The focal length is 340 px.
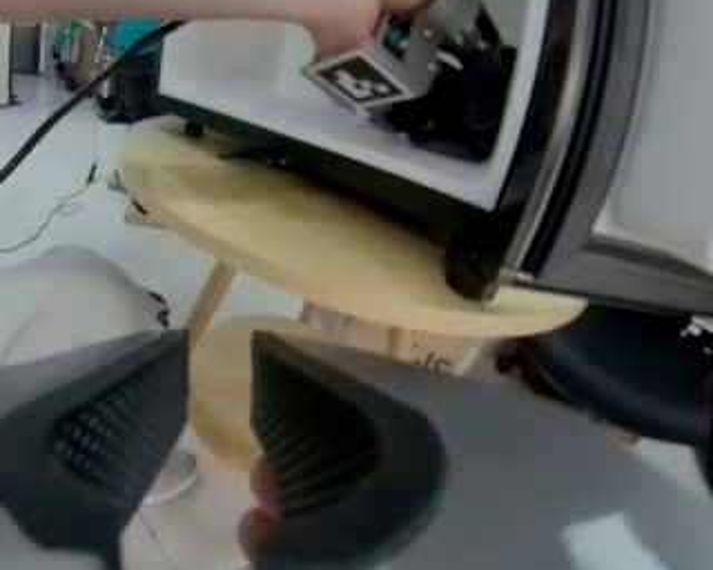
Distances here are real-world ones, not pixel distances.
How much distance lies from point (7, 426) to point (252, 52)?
1.596ft

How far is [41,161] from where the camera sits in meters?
1.400

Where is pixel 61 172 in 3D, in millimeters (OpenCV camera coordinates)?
(-1735, -582, 1401)

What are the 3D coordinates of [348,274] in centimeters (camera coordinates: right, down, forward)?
(-0.4, -0.5, 19.0)

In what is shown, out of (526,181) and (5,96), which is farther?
(5,96)

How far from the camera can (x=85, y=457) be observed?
0.061 m

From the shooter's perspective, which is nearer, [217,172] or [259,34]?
[217,172]

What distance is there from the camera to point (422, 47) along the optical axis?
0.179 meters

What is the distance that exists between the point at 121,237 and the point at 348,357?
1.509 m

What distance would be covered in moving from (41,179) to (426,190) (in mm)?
2138

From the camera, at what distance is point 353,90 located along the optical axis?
19.6cm

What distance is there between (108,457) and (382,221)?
0.730 ft

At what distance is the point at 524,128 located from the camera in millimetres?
167

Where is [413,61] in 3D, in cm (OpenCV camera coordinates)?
(4.2, -12.5, 17.7)

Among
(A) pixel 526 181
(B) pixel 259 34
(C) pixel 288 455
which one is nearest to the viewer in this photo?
(C) pixel 288 455

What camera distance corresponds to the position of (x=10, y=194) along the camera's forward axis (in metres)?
1.062

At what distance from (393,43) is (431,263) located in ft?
0.446

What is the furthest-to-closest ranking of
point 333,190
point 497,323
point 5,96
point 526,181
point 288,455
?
point 5,96 > point 333,190 > point 497,323 > point 526,181 > point 288,455

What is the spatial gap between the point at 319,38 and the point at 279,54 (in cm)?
33.2

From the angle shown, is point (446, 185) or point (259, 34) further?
point (259, 34)

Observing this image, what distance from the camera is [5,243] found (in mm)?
871

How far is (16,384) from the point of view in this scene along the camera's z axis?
0.052 meters

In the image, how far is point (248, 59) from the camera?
374mm
